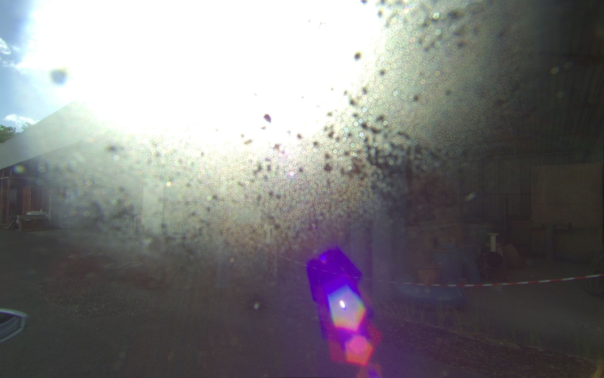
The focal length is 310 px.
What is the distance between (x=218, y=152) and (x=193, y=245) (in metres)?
2.22

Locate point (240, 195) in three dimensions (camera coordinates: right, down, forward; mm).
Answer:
(-1892, 23, 9417)

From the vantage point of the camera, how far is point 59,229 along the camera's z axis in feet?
58.4

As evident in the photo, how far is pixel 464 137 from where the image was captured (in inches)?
539

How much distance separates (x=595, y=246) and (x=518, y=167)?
7.56m

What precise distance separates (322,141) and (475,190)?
8.57 meters

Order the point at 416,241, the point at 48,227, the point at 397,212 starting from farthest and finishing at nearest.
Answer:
the point at 48,227, the point at 416,241, the point at 397,212

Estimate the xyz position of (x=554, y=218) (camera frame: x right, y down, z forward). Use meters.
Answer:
(7.63, 0.70, 9.34)

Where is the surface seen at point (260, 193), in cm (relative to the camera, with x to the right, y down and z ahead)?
(-134, -3, 978)

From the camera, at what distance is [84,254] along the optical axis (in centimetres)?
911

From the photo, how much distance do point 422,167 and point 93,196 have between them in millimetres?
18212

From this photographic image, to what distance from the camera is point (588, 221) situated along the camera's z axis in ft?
29.0

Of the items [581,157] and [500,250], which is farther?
[581,157]

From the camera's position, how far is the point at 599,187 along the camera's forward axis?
8685 mm

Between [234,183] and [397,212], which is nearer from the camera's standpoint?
[397,212]

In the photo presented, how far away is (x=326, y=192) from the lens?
501 inches

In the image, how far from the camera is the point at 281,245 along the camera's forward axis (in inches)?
272

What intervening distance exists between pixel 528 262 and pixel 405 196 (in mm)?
6050

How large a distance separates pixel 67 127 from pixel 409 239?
15.1 metres

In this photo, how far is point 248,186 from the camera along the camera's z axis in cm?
940

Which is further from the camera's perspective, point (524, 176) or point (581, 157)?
point (524, 176)

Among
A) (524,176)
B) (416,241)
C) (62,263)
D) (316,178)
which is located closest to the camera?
(416,241)

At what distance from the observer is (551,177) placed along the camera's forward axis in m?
9.44
